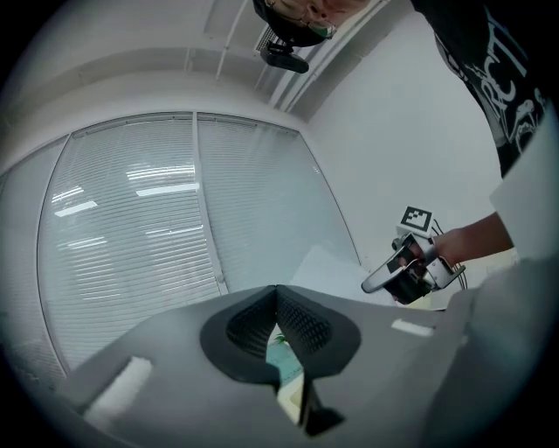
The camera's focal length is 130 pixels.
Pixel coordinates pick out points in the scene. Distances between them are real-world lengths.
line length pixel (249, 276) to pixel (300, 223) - 47.2 cm
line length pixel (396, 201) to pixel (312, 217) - 75.6 cm
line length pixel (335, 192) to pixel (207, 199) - 112.6 cm
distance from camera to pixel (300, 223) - 87.2 cm
